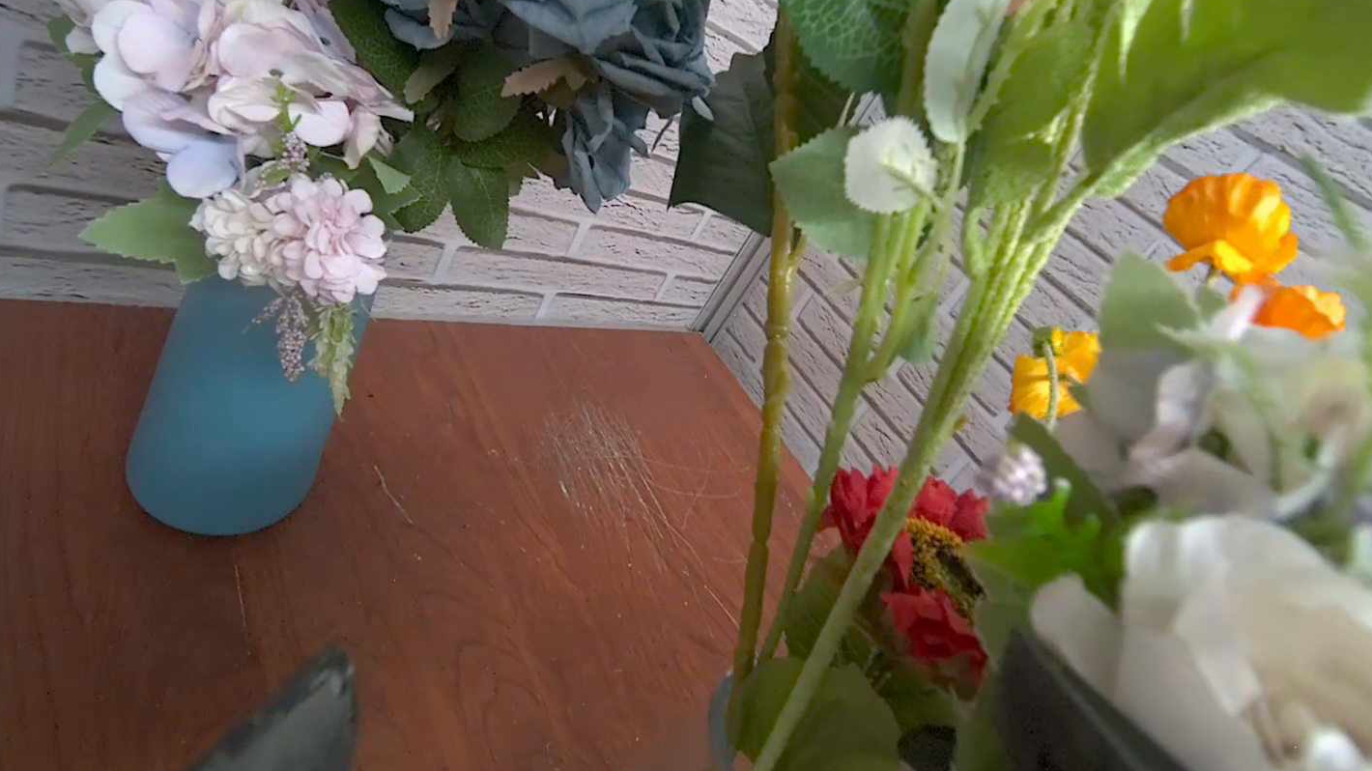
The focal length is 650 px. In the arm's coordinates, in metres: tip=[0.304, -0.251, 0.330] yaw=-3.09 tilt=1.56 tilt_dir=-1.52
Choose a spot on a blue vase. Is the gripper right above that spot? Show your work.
Blue vase: at (221, 430)
Going straight down, the gripper lands: below the picture
Offset right in the picture ≈ -0.148 m
Offset up in the picture ≈ 0.221 m
Picture right, in the arm's axes = (cos(yaw), sin(yaw)) = (cos(-3.09), sin(-3.09)) = (-0.999, -0.052)
Picture up, in the arm's axes = (-sin(yaw), cos(yaw)) = (0.052, -0.999)
Move = offset right × picture right + offset up × picture up = -0.148 × (-0.999, -0.052) + 0.221 × (0.052, -0.999) = (0.159, -0.213) m
Target = tip + move = (0.304, -0.251) + (0.159, -0.213) = (0.463, -0.464) m
Length of the move = √(0.159² + (-0.213)²) = 0.266 m
Lined up (within 0.02 m)? 0.266 ≥ 0.02, so no
